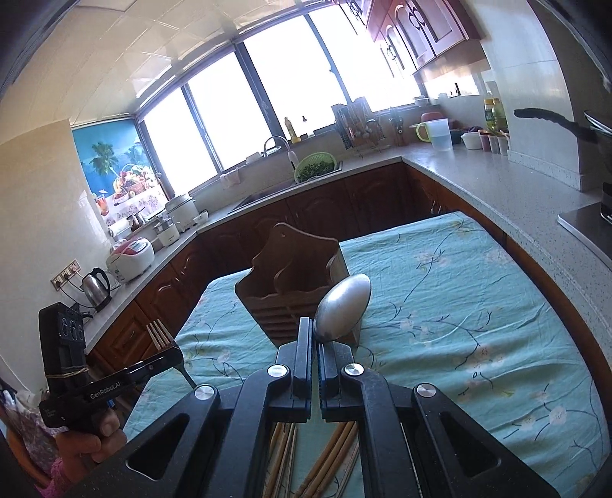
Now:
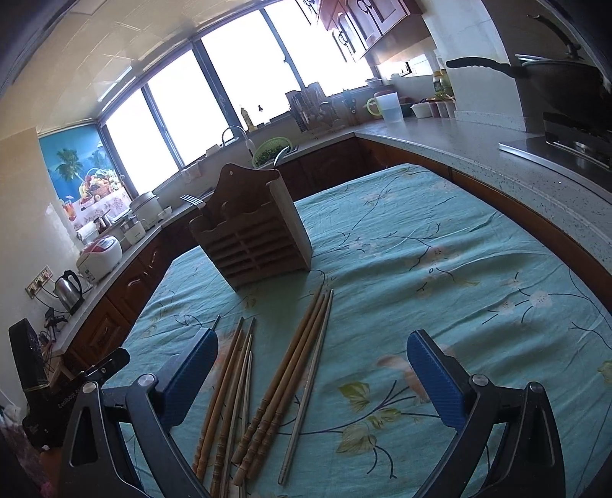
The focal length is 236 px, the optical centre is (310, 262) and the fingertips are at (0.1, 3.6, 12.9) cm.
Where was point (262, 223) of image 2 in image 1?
[316, 304]
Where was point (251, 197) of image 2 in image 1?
[305, 265]
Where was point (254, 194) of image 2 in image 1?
[307, 261]
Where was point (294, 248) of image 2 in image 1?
[346, 327]
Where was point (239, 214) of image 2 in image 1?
[292, 290]
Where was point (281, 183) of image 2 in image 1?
[338, 255]
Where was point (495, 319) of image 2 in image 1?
[515, 435]
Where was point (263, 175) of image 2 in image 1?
[319, 242]
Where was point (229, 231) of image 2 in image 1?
[280, 304]
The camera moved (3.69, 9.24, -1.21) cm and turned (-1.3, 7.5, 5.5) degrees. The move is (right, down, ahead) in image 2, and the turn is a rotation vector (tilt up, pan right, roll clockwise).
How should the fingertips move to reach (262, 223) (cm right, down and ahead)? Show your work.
Same point in image 1: (316, 304)
Lens distortion: small
Corrected for the turn = (316, 304) rotated by (1.3, -7.5, -5.5) degrees = (289, 299)
Shift in y = 299 - 223 = 76 px
Pixels from centre = 299 - 262 = 37 px
Depth = (focal length * move down - pixels from centre * move ahead) / shift = (236 * 9.24 - 37 * (-1.21)) / 76 = (2180.64 - (-44.77)) / 76 = 2225.41 / 76 = 29.3 cm
Right of the camera: about -6.1 cm
Down from the camera: about -4.8 cm
From the fingertips = (right, down, depth) - fingertips = (-6.1, -4.8, 29.3) - (0.1, 3.6, 12.9) = (-6.2, -8.4, 16.4) cm
Is that point where the fingertips would close? no
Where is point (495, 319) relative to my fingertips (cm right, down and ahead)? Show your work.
Same point in image 1: (515, 435)
Lens distortion: too large to triangulate
Depth by eye: about 14.8 cm
Right of the camera: about 15.5 cm
Down from the camera: about 4.8 cm
From the fingertips = (right, down, depth) - fingertips = (15.5, 4.8, 14.8) - (0.1, 3.6, 12.9) = (15.4, 1.2, 1.9) cm
Is that point where the fingertips would close? no
